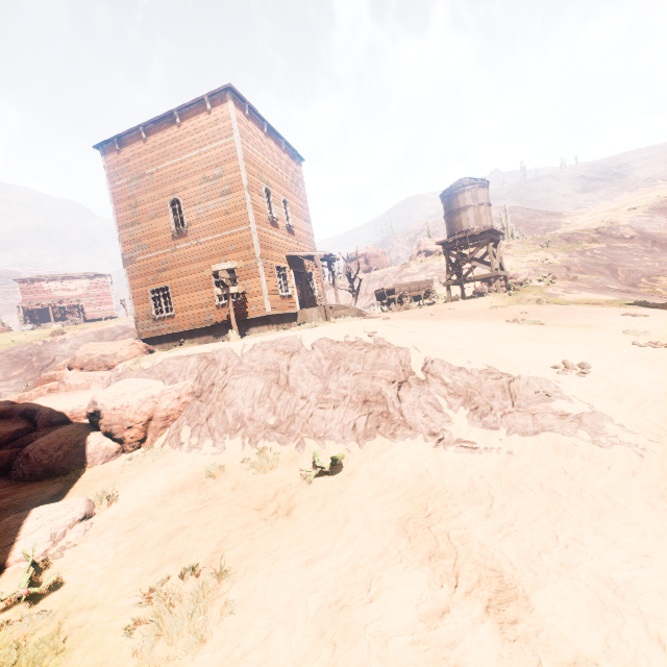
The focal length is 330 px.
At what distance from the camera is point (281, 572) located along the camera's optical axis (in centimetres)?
362

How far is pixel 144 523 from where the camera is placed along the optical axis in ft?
16.8

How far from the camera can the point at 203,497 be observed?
18.6ft

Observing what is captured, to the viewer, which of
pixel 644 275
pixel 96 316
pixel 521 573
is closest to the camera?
pixel 521 573

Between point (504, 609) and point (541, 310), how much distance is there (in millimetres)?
13691

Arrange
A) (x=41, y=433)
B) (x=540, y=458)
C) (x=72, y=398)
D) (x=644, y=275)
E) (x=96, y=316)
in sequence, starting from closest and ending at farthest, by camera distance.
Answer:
1. (x=540, y=458)
2. (x=41, y=433)
3. (x=72, y=398)
4. (x=644, y=275)
5. (x=96, y=316)

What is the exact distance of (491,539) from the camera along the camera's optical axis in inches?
141

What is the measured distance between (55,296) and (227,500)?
178ft

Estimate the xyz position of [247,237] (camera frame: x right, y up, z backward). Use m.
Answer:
(-3.96, 4.44, -15.37)

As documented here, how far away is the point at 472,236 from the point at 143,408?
17311 mm

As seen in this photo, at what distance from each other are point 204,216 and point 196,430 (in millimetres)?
11338

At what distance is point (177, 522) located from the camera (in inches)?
196

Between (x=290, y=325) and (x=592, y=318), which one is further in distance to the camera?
(x=290, y=325)

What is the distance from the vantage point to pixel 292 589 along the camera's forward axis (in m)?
3.36

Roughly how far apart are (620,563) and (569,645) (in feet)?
3.55

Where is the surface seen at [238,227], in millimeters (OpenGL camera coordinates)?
(-4421, 4904, -15461)

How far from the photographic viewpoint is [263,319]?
51.4ft

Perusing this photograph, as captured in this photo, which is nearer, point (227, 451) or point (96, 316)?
point (227, 451)

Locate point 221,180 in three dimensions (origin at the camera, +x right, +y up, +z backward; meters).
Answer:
(-5.20, 7.09, -15.48)

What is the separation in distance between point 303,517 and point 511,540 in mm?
2518

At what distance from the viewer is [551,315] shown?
12508 millimetres

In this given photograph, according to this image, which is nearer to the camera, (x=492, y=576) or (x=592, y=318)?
(x=492, y=576)

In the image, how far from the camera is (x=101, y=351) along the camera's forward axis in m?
12.6
